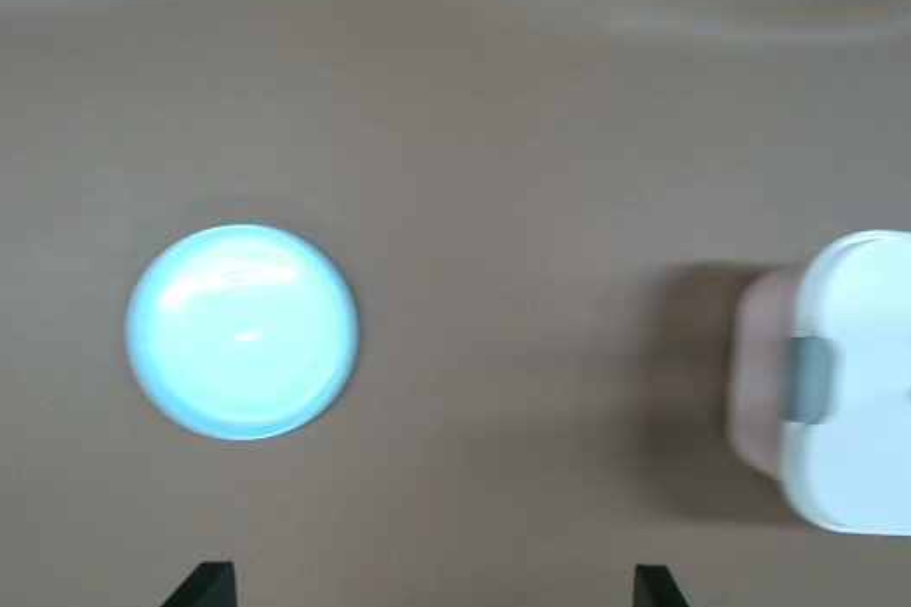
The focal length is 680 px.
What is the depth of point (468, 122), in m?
0.613
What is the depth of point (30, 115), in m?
0.562
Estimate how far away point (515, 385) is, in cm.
63.2
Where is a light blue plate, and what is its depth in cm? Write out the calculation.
Location: (240, 313)
Edge pixels: (126, 332), (357, 332)
Apparent size = 357 − 126 = 231 px
Real size ≈ 19.5 cm
Depth = focal length × real size / apparent size = 680 × 19.5 / 231 = 57.4 cm
